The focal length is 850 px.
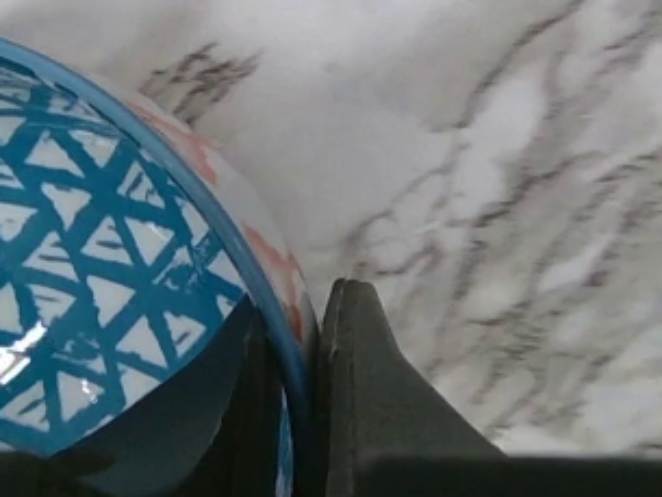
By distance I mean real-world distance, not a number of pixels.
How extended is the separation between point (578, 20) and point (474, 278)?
0.060 meters

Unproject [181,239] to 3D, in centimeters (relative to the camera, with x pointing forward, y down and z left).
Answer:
(16.1, -0.2, 2.8)

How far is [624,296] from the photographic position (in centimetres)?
18.8

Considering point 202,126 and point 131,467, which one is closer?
point 131,467

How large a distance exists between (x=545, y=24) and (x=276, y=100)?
0.059 m

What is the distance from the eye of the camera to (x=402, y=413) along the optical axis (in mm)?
89

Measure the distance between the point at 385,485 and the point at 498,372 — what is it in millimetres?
164

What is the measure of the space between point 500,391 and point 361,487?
0.544 feet

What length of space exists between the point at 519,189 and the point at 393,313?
0.039 meters

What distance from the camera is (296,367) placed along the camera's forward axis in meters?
0.106

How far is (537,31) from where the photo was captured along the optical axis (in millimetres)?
175

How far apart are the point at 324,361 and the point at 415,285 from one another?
83mm

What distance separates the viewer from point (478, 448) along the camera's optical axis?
0.261 ft

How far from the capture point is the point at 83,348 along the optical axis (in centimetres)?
18.0

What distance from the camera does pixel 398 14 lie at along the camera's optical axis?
0.175 m

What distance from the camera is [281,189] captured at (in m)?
0.185

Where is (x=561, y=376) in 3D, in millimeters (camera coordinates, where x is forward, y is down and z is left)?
(194, 29, -52)

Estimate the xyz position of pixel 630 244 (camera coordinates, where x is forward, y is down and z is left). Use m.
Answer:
(0.185, -0.001, -0.066)

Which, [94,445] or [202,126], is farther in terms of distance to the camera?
[202,126]

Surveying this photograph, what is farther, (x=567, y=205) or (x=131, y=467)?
(x=567, y=205)

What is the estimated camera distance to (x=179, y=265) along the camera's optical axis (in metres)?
0.164
